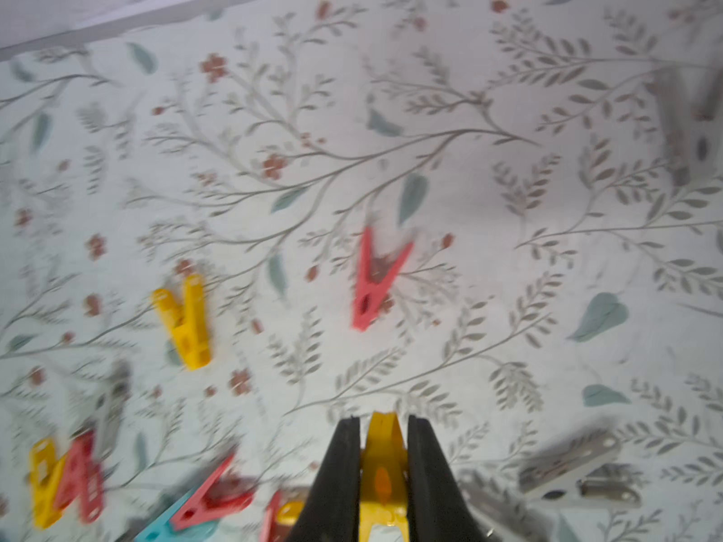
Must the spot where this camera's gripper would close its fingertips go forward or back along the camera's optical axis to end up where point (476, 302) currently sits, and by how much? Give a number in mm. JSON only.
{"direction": "forward", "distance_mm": 74}

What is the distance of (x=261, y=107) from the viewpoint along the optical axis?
0.654 ft

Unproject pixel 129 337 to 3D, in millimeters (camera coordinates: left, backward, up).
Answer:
(164, -229, -44)

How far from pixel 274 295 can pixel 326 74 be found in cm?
13.3

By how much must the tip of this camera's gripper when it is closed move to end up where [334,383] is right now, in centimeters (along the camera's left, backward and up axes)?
(2.4, -9.6, -1.6)

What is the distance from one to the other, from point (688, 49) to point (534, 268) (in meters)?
0.127

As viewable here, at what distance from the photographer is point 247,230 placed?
204 mm

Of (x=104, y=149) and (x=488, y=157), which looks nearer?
(x=488, y=157)

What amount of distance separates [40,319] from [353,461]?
0.967ft

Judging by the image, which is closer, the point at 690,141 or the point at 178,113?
the point at 690,141

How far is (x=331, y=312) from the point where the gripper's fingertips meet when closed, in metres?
0.102

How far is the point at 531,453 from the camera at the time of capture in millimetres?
164

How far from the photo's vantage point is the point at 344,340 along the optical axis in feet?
0.623

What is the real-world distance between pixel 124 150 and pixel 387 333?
22.1 centimetres

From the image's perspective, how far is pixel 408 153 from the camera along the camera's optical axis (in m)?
0.177

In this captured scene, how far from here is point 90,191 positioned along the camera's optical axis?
0.770 ft

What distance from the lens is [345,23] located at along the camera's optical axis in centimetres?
18.4

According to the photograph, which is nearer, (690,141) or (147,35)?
(690,141)

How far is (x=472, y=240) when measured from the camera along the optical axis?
169 millimetres

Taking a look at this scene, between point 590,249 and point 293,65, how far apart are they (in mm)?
203

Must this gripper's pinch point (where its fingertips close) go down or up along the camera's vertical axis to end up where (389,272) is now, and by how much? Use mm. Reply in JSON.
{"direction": "up", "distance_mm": 49}

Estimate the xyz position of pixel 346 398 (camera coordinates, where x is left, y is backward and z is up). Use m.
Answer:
(0.008, -0.190, -0.073)

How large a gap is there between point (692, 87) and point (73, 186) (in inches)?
15.42

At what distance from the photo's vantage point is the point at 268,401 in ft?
0.668

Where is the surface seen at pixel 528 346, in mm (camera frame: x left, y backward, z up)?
(-93, -163, -39)
